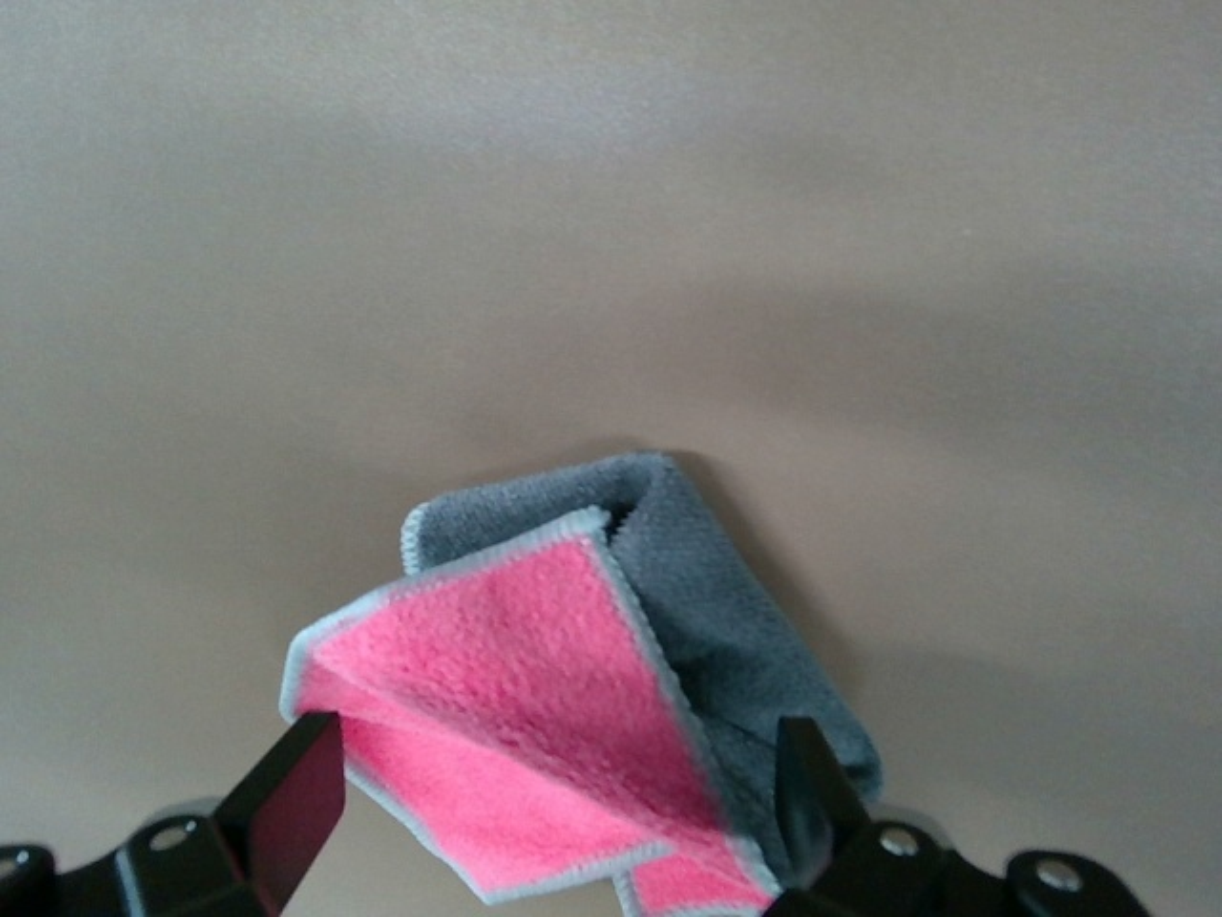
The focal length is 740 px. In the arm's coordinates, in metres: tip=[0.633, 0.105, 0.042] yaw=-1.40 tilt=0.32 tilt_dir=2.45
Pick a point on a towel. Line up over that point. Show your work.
Towel: pixel (562, 698)
Going straight down, the gripper lands at: (567, 730)
Error right in the image ≈ 0.001 m
Error up in the image ≈ 0.009 m
Image right, in the arm's axes = (cos(yaw), sin(yaw)) = (cos(-1.40), sin(-1.40)) = (0.170, -0.985)
Image up, in the arm's axes = (-sin(yaw), cos(yaw)) = (0.985, 0.170)
Move = error right × image right + error up × image up = 0.001 × (0.170, -0.985) + 0.009 × (0.985, 0.170) = (0.009, 0.001) m
Target = tip + move = (0.633, 0.105) + (0.009, 0.001) = (0.642, 0.106) m
Length of the move = √(0.009² + 0.001²) = 0.009 m
Lined up before moving (within 0.02 m)? 0.009 < 0.02, so yes
